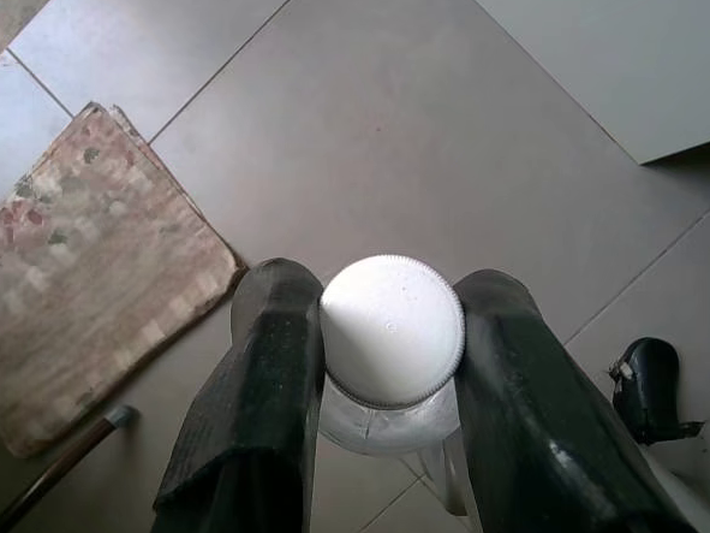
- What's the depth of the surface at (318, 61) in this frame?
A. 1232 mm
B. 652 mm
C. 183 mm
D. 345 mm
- B.
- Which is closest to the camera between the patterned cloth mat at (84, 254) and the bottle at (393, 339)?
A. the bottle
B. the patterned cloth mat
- A.
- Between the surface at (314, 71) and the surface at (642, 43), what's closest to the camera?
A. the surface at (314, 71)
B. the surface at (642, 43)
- B.
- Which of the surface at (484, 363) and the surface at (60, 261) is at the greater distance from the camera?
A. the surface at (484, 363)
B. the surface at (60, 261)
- B.
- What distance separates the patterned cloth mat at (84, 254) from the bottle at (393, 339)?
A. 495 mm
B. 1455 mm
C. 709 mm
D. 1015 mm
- C.
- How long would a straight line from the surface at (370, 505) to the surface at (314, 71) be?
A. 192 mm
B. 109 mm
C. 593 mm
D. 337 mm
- C.
